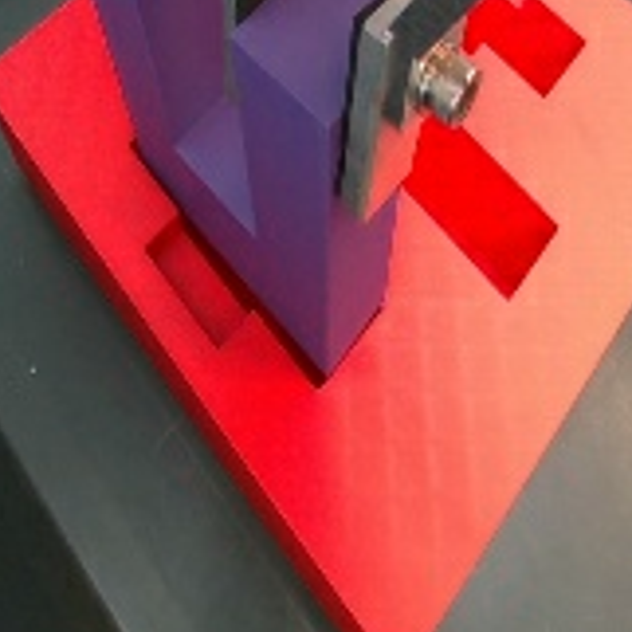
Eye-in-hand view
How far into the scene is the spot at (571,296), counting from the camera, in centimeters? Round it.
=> 23 centimeters
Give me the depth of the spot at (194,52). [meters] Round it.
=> 0.19 meters
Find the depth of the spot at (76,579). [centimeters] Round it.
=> 23 centimeters
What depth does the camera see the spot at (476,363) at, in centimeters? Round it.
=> 22 centimeters
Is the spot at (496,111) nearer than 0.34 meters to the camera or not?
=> Yes
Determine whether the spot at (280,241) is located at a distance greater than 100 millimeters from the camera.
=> Yes
